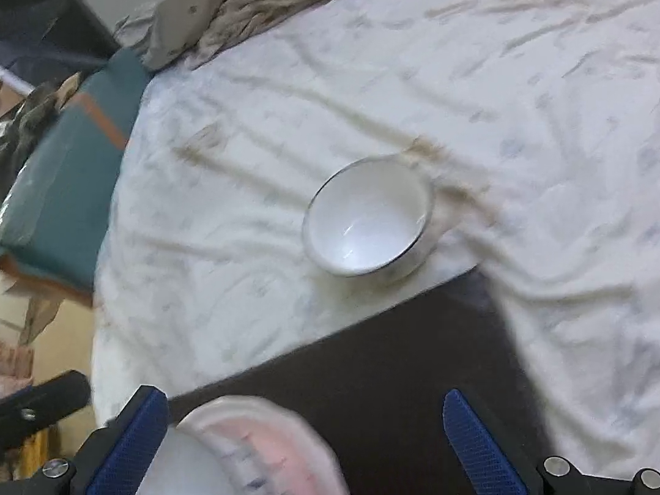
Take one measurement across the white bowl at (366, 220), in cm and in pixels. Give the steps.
Actual size ≈ 10.4 cm
Edge pixels: (367, 159), (367, 273)
Size in pixels = 273 − 159 = 114 px
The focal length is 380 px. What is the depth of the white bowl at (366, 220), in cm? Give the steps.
Distance from the camera = focal length × actual size ÷ size in pixels = 380 × 10.4 ÷ 114 = 34.7 cm
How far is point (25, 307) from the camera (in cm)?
215.7
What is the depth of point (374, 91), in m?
0.415
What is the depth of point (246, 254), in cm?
43.5
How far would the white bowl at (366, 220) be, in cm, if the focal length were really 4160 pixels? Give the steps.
Distance from the camera = focal length × actual size ÷ size in pixels = 4160 × 10.4 ÷ 114 = 379.5 cm
